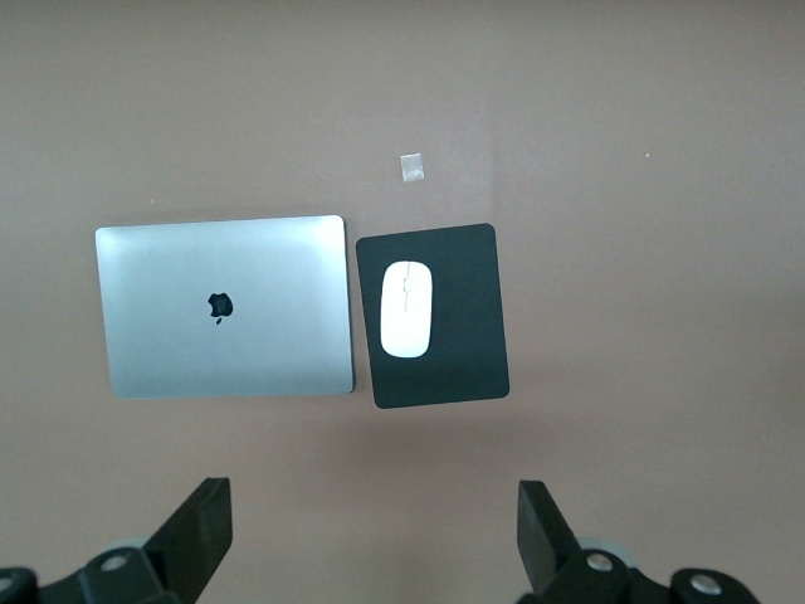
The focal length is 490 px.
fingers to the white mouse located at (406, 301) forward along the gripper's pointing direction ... 40.0 cm
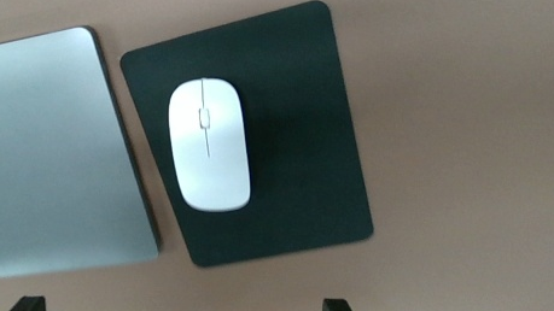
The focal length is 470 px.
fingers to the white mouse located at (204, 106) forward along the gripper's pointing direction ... 19.8 cm
